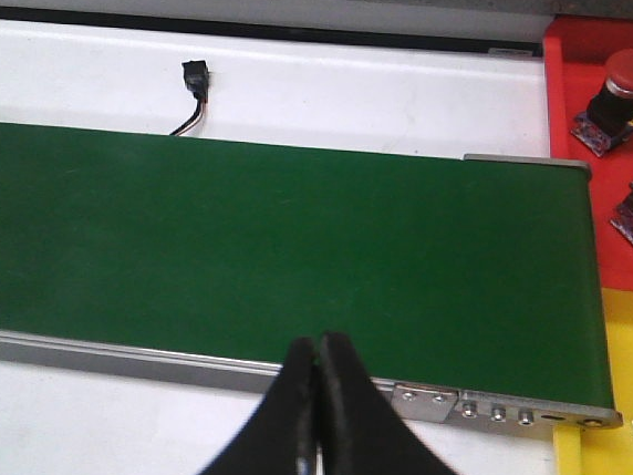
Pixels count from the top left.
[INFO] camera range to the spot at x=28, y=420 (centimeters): 36
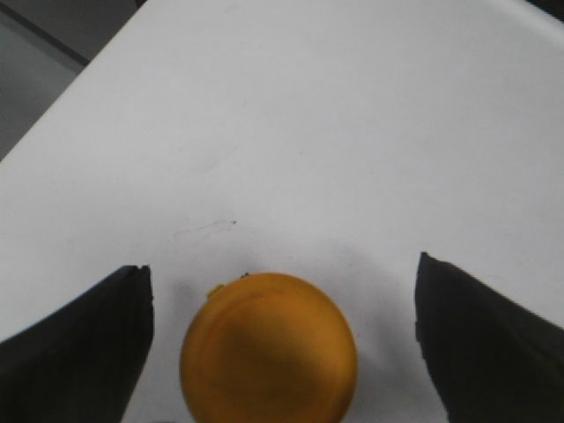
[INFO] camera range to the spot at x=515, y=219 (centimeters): 18
